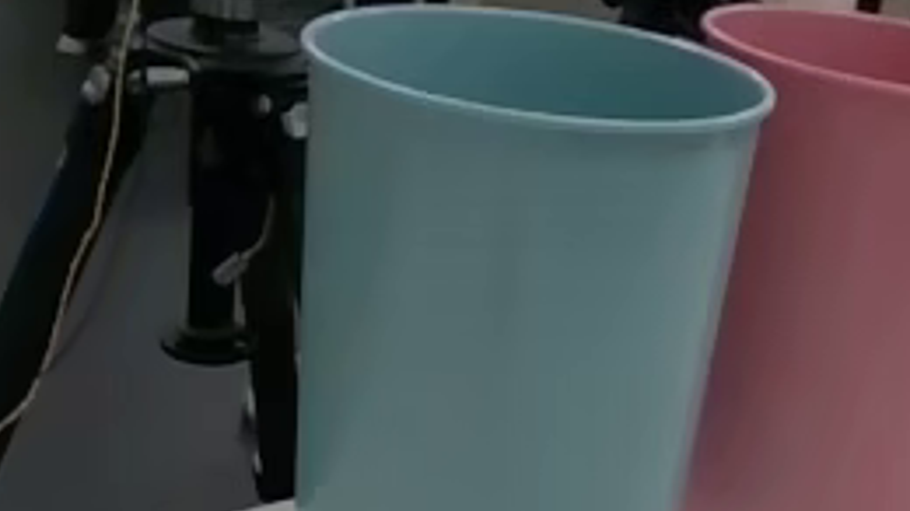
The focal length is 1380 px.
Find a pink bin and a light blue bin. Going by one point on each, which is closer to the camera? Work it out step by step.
Pink bin: pixel (890, 222), depth ≈ 54.3 cm
Light blue bin: pixel (516, 292), depth ≈ 43.3 cm
Depths: 43.3 < 54.3
Closer to the camera: light blue bin
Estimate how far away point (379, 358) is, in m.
0.455
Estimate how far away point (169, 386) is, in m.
2.578
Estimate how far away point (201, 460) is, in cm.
233.6
